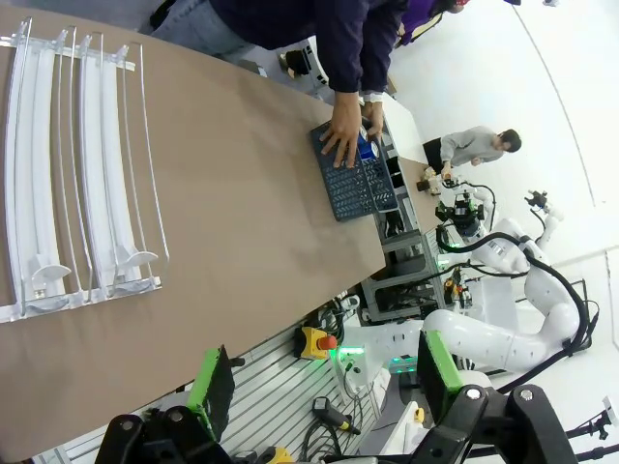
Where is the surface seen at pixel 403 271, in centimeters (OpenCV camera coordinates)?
(77.5, 19.3, 303.1)

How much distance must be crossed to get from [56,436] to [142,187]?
1.195 feet

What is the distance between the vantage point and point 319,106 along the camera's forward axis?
3.535 feet

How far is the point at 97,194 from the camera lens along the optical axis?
1.305 feet

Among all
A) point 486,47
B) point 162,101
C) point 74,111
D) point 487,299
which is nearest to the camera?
point 74,111

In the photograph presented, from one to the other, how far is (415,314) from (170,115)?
2.643m

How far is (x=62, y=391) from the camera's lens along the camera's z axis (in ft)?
0.996

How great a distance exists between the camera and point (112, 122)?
432 mm

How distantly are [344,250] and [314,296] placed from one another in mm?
229

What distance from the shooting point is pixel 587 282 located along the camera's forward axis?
3.105m

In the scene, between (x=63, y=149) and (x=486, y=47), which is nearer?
(x=63, y=149)

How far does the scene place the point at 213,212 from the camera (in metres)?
0.587

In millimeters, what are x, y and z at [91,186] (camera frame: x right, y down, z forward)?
(-297, -84, 392)

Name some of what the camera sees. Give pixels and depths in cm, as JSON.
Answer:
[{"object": "basket", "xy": [348, 193], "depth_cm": 93.9}]

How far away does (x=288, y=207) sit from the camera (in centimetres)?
79.1

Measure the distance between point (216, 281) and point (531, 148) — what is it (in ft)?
12.864

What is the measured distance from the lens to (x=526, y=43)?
3067 millimetres

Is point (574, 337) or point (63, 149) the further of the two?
point (574, 337)
